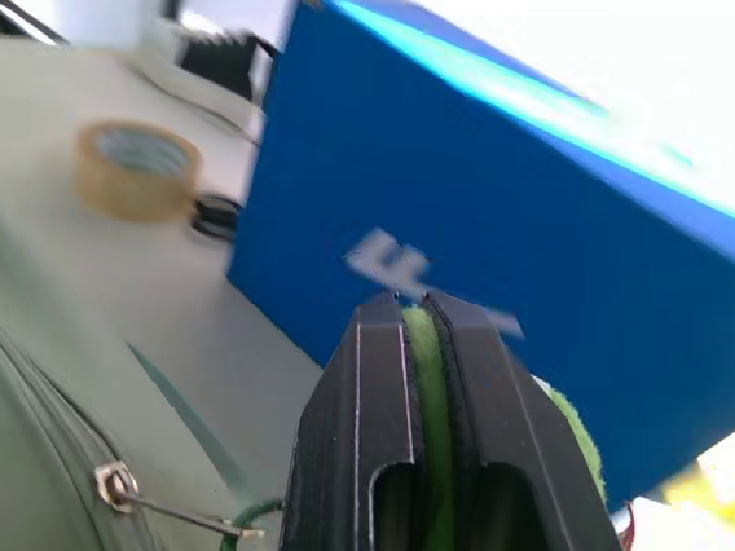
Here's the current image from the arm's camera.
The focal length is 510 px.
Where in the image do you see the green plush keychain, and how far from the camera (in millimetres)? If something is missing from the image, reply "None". (428, 401), 68 millimetres
